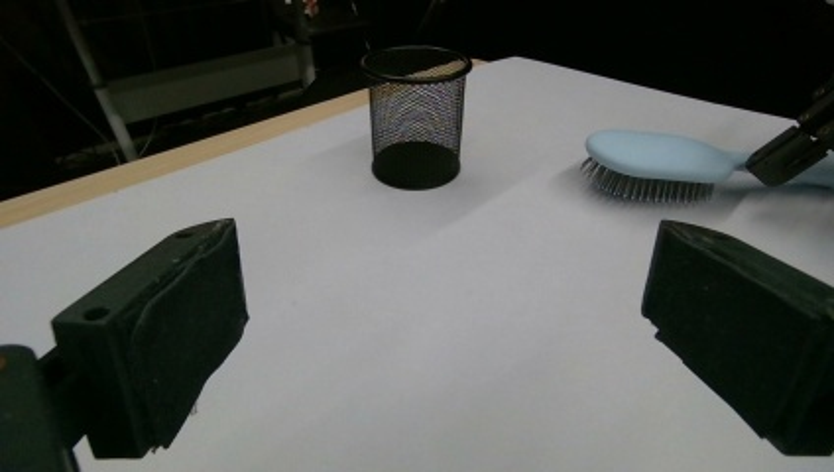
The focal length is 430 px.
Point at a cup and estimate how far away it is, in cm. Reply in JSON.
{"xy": [414, 117], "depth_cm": 33.5}
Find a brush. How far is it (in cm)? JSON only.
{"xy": [655, 166], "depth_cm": 34.1}
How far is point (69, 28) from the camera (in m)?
1.240
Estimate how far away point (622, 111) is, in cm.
51.7
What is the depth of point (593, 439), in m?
0.202
